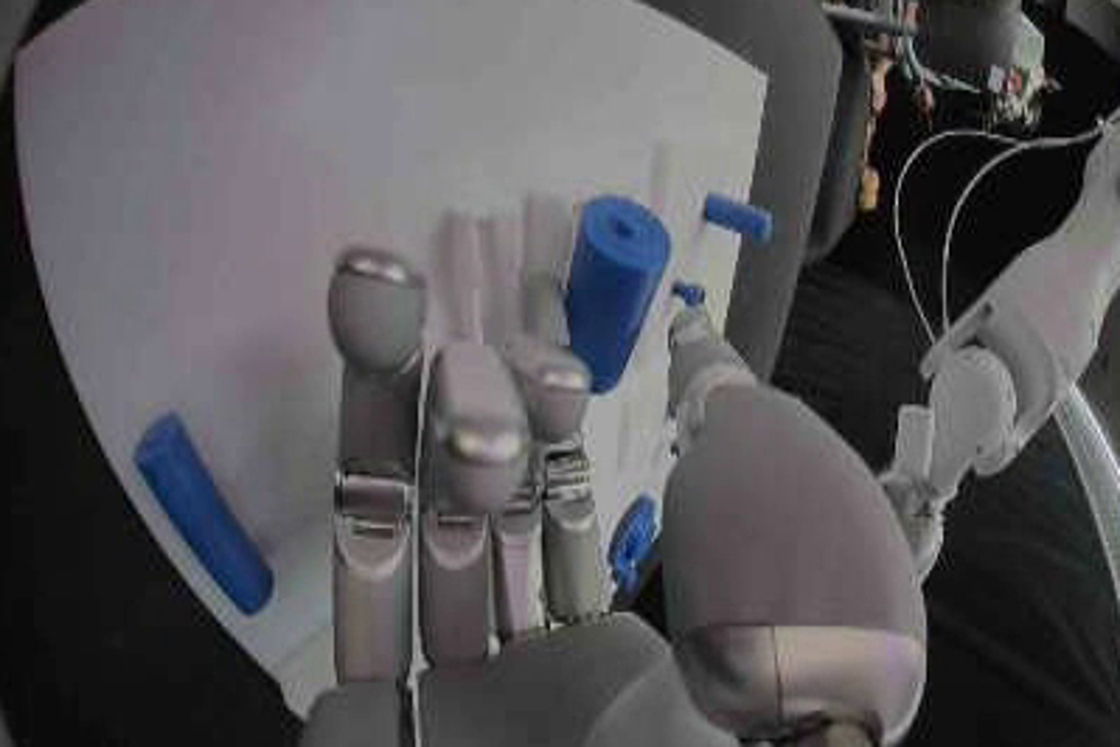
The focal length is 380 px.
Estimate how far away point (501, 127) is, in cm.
10.5
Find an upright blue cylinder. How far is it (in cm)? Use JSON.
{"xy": [616, 279], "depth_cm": 12.1}
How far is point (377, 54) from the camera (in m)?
0.069
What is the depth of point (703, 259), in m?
0.248
